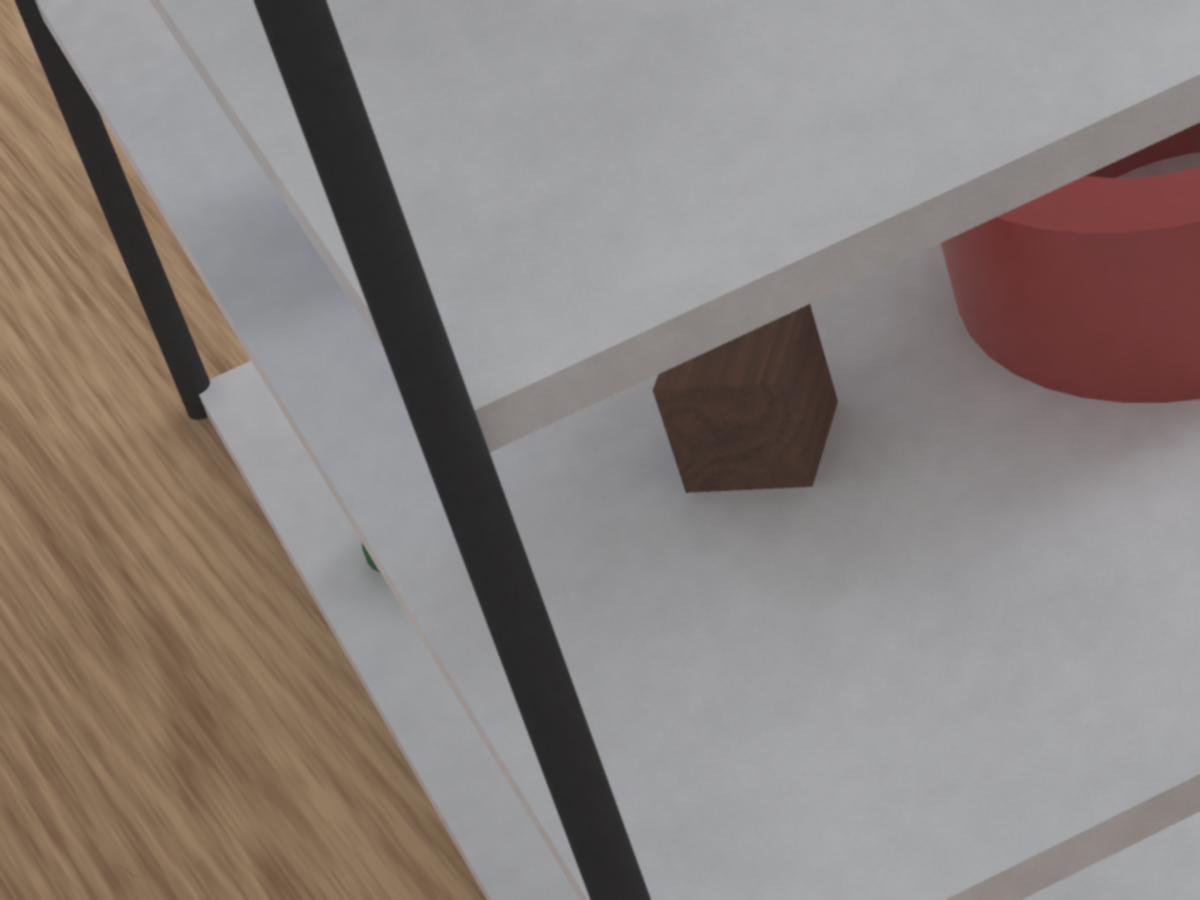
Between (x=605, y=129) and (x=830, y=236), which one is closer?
(x=830, y=236)

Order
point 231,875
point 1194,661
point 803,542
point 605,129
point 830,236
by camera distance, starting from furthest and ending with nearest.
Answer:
point 231,875
point 803,542
point 1194,661
point 605,129
point 830,236

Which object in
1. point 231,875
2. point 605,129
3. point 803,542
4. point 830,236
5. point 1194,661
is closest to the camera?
point 830,236

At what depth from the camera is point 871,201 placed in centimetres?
67.7

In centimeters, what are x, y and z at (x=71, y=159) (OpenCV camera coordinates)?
(-19.2, -10.6, 140.2)

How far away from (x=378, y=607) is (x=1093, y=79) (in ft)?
1.594

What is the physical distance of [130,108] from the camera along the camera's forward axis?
1.085 meters

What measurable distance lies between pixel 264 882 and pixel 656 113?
409 mm

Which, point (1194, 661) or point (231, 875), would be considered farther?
point (231, 875)

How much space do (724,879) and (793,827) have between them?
0.019 metres

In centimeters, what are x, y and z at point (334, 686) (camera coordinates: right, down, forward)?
(-7.8, 6.9, 112.8)

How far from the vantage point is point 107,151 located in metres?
1.190

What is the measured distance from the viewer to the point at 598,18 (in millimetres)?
750

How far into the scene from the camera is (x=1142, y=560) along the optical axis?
2.703 feet

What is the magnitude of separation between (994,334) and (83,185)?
1.895ft

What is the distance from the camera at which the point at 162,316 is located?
122.7cm

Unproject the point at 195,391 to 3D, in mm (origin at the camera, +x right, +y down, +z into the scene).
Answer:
(-131, -19, 1245)

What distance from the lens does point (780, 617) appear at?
0.840 meters

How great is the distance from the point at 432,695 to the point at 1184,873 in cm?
23.7

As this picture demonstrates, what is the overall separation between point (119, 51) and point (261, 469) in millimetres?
156

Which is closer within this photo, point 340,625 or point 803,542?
point 803,542

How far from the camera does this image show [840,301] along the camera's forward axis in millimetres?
925

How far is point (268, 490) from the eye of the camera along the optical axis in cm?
119.5
